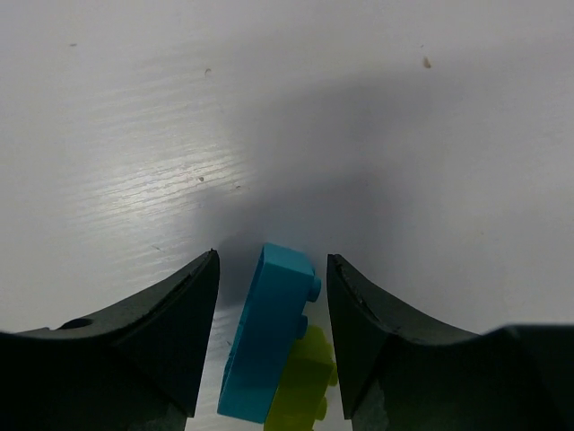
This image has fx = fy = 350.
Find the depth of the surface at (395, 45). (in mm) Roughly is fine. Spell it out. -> one hundred forty-four millimetres
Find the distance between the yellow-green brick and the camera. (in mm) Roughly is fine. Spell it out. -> one hundred thirty-three millimetres
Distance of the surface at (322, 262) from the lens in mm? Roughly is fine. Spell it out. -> one hundred fifty-seven millimetres
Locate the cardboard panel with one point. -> no cardboard panel in view
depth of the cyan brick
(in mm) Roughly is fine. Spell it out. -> one hundred twenty-eight millimetres
